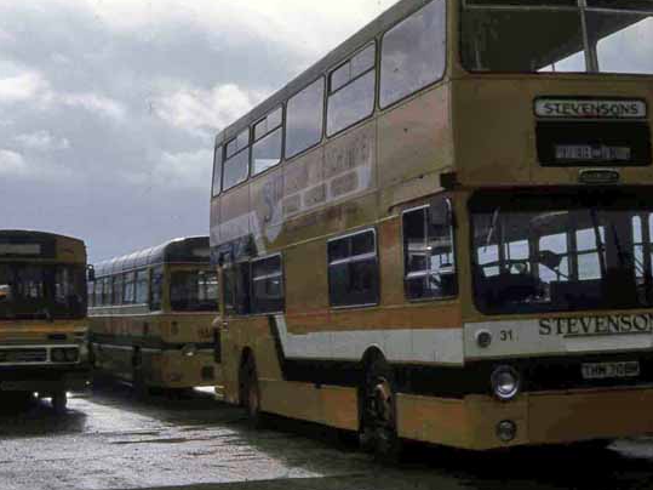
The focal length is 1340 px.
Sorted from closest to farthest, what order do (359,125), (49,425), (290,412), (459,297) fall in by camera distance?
(459,297) < (359,125) < (290,412) < (49,425)

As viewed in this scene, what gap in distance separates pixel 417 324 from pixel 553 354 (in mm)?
1490

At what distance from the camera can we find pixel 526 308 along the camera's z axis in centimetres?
1137

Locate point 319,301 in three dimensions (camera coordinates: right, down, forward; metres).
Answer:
(-0.08, 0.65, 15.59)

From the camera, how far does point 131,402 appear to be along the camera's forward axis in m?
26.4

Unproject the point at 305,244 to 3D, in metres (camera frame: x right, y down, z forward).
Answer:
(-0.25, -0.01, 16.09)

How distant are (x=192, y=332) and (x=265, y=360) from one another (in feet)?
25.6

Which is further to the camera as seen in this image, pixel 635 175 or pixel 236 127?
pixel 236 127

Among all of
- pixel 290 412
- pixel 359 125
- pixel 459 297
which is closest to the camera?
pixel 459 297

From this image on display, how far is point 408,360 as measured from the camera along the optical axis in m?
12.7

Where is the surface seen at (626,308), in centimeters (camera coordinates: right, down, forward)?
(260, 55, 1156)

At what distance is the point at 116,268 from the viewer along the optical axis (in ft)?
99.8

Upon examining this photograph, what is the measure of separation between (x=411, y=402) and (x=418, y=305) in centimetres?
94

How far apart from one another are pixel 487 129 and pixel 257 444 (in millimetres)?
6192

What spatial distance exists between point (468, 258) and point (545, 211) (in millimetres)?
831

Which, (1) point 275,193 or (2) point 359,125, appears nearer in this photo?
(2) point 359,125

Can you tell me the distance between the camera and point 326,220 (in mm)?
15279

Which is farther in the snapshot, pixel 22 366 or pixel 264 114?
pixel 22 366

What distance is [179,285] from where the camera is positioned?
85.3 feet

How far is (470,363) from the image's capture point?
11.3 metres

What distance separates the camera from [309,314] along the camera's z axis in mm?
16003

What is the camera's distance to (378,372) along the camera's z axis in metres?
13.8

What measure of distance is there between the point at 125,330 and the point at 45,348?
627 centimetres
